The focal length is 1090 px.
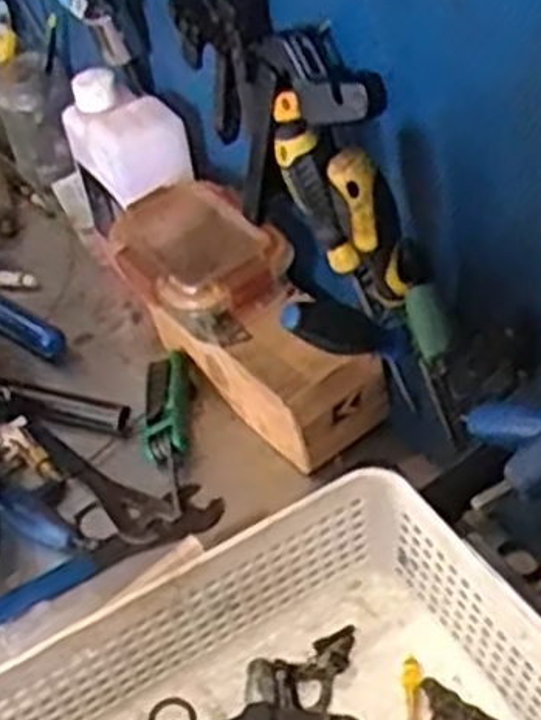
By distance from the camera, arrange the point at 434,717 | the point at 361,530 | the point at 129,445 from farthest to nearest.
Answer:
1. the point at 129,445
2. the point at 361,530
3. the point at 434,717

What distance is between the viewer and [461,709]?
548mm

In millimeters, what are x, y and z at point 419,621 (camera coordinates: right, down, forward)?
(82, 145, 595)

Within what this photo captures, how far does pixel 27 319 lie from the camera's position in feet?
3.076

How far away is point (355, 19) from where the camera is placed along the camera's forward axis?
0.671 m

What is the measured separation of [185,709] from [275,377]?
0.918ft

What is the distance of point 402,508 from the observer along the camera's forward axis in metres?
0.563

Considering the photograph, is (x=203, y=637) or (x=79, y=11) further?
(x=79, y=11)

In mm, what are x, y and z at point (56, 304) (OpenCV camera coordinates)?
(-198, -50, 1014)

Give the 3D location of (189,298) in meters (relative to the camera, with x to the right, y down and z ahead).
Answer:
(-0.057, -0.042, 0.773)

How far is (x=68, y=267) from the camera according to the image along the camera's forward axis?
1.045 meters

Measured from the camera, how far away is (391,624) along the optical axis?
1.952 ft

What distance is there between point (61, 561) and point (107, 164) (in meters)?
0.333

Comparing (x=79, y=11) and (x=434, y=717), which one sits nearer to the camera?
(x=434, y=717)

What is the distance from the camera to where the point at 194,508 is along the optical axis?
0.799 metres

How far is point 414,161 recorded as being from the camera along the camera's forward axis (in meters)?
0.673

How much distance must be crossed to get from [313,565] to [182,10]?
1.288ft

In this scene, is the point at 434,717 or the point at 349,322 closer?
the point at 434,717

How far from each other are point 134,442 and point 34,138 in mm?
404

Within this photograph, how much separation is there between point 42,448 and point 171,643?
330 millimetres

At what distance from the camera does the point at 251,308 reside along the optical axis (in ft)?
2.628

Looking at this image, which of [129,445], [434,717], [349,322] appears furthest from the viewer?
[129,445]

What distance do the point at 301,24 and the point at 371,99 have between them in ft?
0.264
